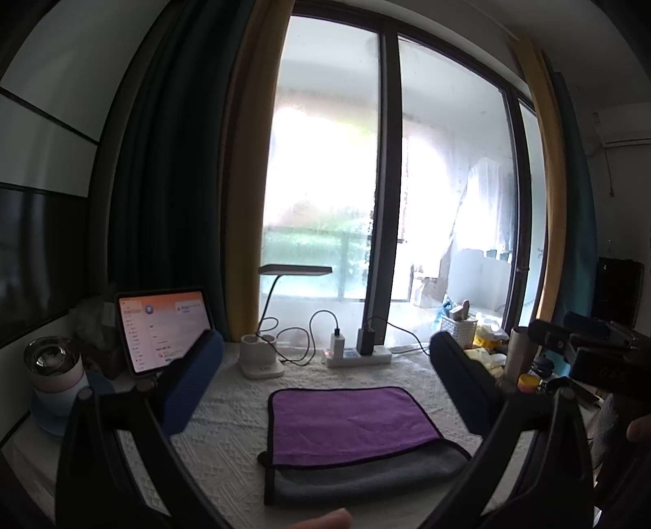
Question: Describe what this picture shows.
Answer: A purple and grey folded cloth lies on a pale covered table between two dark gripper arms, with a lamp, a lit tablet and a power strip near a large curtained window.

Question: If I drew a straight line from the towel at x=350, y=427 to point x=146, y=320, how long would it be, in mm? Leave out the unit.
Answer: 463

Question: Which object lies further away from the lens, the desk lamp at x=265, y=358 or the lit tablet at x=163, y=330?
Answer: desk lamp

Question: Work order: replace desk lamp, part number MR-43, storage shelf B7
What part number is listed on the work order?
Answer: The part number listed is MR-43.

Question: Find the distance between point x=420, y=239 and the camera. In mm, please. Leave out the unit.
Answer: 866

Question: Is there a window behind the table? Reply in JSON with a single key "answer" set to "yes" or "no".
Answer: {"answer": "yes"}

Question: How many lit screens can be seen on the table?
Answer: There is one lit screen on the table.

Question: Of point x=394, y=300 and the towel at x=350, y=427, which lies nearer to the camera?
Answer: towel at x=350, y=427

